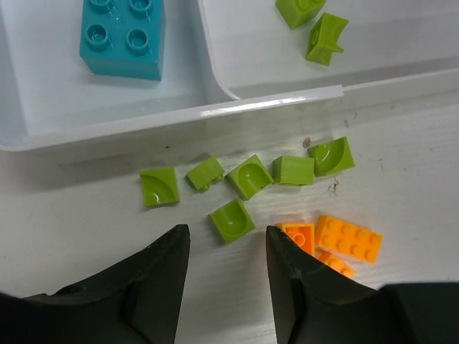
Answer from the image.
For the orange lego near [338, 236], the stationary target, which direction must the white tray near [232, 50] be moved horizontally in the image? right
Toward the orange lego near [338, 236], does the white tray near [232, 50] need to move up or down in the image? down
